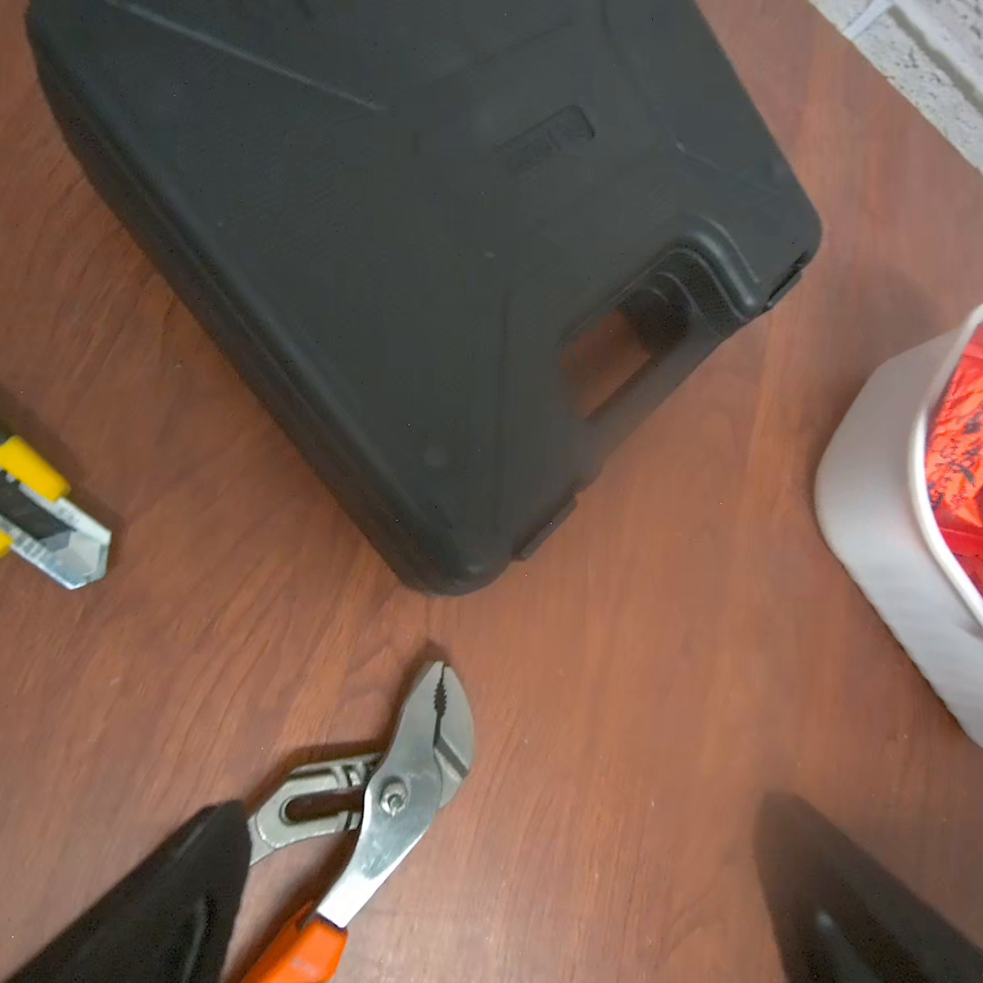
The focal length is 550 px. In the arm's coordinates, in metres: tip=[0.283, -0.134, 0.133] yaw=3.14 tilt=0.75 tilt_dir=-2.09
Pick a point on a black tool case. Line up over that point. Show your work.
Black tool case: pixel (413, 255)
Where the gripper would land: (368, 702)
Offset right in the picture ≈ -0.005 m (measured in the arm's xy plane; from this camera angle, the point appears right of the landing spot)
Offset up in the picture ≈ 0.130 m
Picture right, in the arm's axes = (cos(yaw), sin(yaw)) = (cos(3.14), sin(3.14)) = (-1.000, 0.002)
Picture up, in the arm's axes = (-sin(yaw), cos(yaw)) = (-0.002, -1.000)
Move = offset right × picture right + offset up × picture up = -0.005 × (-1.000, 0.002) + 0.130 × (-0.002, -1.000) = (0.005, -0.130) m
Target = tip + move = (0.283, -0.134) + (0.005, -0.130) = (0.288, -0.264) m
Length of the move = √(0.005² + (-0.130)²) = 0.130 m
Already lined up (within 0.02 m)? 0.130 ≥ 0.02, so no
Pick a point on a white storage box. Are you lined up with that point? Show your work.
White storage box: pixel (881, 527)
Where the gripper would land: (368, 702)
Offset right in the picture ≈ 0.239 m
Offset up in the picture ≈ 0.068 m
Picture right, in the arm's axes = (cos(yaw), sin(yaw)) = (cos(3.14), sin(3.14)) = (-1.000, 0.002)
Picture up, in the arm's axes = (-sin(yaw), cos(yaw)) = (-0.002, -1.000)
Move = offset right × picture right + offset up × picture up = 0.239 × (-1.000, 0.002) + 0.068 × (-0.002, -1.000) = (-0.239, -0.068) m
Target = tip + move = (0.283, -0.134) + (-0.239, -0.068) = (0.044, -0.202) m
Length of the move = √((-0.239)² + (-0.068)²) = 0.248 m
Lined up (within 0.02 m)? 0.248 ≥ 0.02, so no
